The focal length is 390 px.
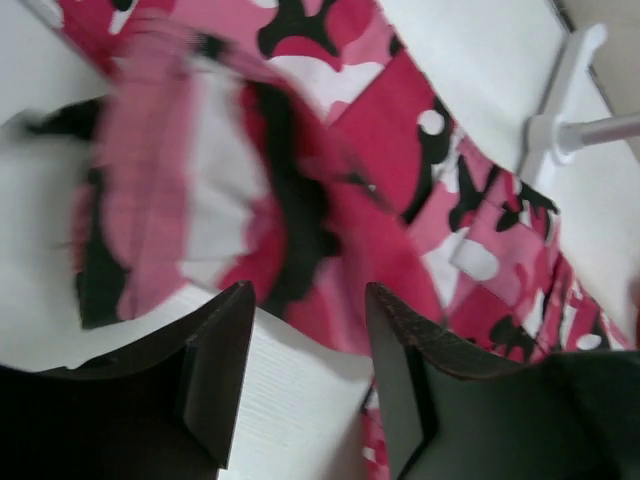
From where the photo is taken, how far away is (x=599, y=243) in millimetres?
515

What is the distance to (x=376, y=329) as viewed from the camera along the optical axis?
117mm

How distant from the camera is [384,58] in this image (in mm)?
303

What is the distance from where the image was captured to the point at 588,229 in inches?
19.59

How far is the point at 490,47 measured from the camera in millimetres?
388

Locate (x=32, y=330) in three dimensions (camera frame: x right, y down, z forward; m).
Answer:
(-0.134, 0.039, 0.178)

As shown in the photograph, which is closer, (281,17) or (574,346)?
(281,17)

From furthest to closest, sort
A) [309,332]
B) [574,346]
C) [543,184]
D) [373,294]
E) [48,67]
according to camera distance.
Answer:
[574,346] → [543,184] → [309,332] → [48,67] → [373,294]

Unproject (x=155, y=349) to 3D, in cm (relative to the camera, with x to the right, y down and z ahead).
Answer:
(-3.5, 2.2, 8.2)

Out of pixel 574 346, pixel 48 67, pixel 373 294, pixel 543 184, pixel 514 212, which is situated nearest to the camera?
pixel 373 294

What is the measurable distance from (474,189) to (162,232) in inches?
10.77

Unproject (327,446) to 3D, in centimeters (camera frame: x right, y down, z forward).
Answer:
(0.3, 13.7, 26.5)

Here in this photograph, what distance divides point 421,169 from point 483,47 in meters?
0.165

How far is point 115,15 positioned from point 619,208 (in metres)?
0.647

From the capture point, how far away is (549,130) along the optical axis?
0.397m

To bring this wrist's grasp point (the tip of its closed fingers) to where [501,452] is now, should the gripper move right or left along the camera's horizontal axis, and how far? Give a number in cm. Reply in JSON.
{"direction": "right", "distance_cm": 2.6}

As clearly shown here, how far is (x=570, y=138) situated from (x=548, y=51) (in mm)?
135

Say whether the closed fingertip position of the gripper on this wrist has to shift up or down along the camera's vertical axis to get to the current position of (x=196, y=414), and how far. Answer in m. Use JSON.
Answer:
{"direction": "down", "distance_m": 0.019}

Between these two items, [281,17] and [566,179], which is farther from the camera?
[566,179]

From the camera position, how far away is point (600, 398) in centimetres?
3.2

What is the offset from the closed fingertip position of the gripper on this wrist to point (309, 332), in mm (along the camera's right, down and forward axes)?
(-2, 38, 95)

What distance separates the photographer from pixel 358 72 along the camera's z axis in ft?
0.946

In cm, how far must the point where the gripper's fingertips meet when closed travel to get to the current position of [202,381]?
6.8

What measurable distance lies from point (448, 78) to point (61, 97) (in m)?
0.299

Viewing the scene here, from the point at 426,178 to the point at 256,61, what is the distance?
0.535 feet

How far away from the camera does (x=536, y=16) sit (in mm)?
442
